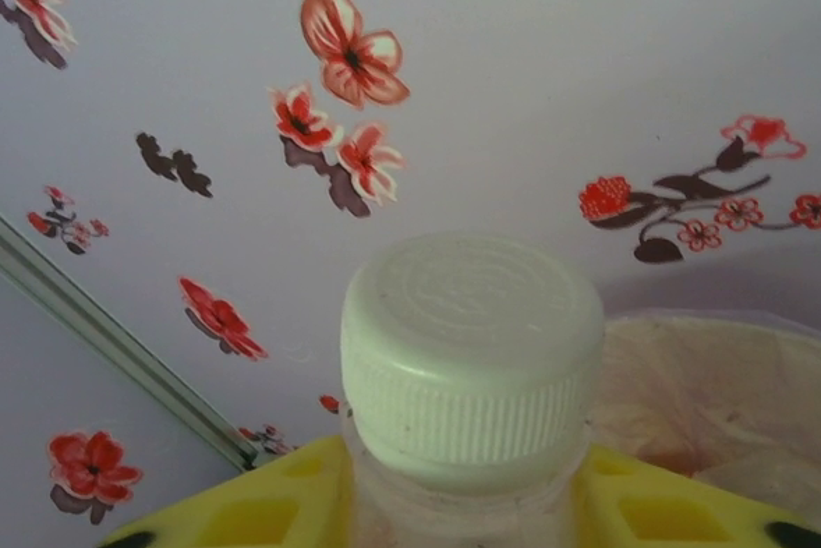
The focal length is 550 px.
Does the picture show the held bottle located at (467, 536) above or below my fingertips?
below
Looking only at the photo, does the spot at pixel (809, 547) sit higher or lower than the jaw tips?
lower
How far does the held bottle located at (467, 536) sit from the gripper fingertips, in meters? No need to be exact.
0.02 m
